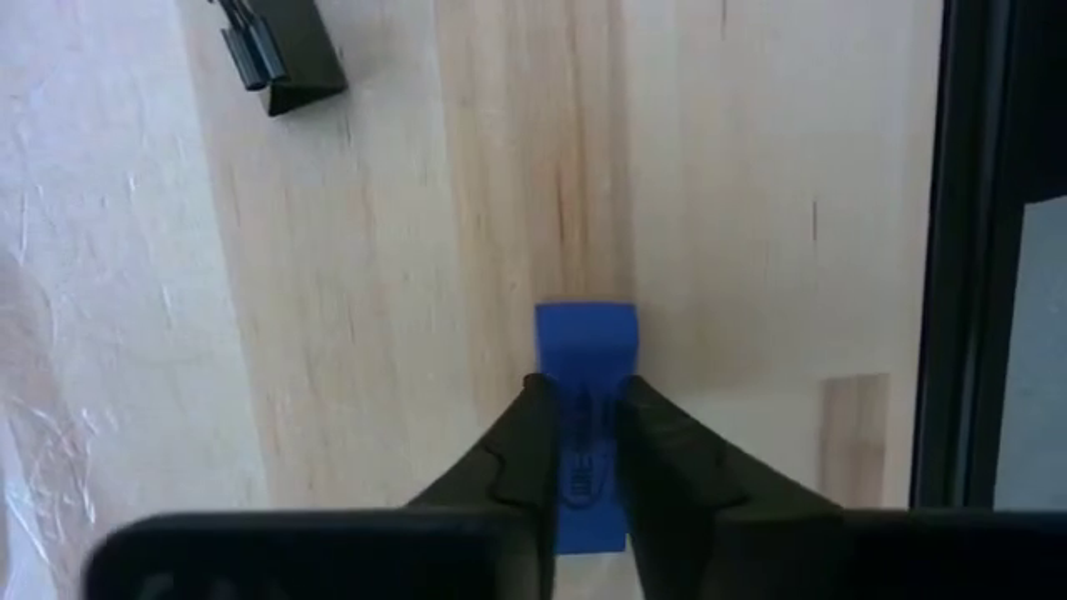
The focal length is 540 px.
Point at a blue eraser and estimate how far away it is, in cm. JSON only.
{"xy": [586, 360], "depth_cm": 9.4}
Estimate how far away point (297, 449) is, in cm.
10.1
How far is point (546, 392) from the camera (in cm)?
9.5
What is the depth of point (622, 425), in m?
0.092
